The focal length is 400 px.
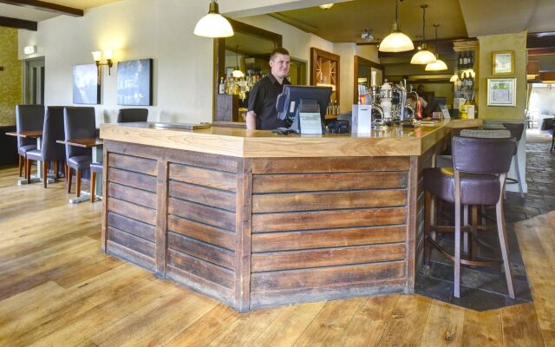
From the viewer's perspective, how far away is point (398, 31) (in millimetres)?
4820

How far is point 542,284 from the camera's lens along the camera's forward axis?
2762mm

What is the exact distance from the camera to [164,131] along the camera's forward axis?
8.62ft

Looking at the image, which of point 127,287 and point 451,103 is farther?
point 451,103

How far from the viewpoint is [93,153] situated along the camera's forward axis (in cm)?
496

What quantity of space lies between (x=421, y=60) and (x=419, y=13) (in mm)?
838

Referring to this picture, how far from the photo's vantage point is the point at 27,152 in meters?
5.98

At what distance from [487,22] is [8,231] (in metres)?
6.35

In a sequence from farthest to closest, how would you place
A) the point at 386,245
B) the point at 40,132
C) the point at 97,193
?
1. the point at 40,132
2. the point at 97,193
3. the point at 386,245

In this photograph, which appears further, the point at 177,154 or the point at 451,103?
the point at 451,103

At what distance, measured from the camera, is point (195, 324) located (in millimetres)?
2189

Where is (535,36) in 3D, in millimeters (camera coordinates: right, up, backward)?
(4518, 2407, -6996)

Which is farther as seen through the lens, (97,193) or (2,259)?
(97,193)

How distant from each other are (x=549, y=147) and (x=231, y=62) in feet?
37.6

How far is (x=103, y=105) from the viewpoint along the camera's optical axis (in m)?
6.79

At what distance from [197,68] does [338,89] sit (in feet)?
14.1

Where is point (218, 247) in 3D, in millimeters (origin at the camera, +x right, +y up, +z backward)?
(-363, -453, -2441)

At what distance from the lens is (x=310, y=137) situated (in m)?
2.39

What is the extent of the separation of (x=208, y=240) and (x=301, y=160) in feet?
2.52

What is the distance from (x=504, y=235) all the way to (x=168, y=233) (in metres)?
2.22

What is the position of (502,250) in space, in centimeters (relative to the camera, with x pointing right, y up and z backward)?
(149, -51, -264)

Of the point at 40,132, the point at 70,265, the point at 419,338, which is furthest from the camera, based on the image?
the point at 40,132

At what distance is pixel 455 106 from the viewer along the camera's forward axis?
674 cm
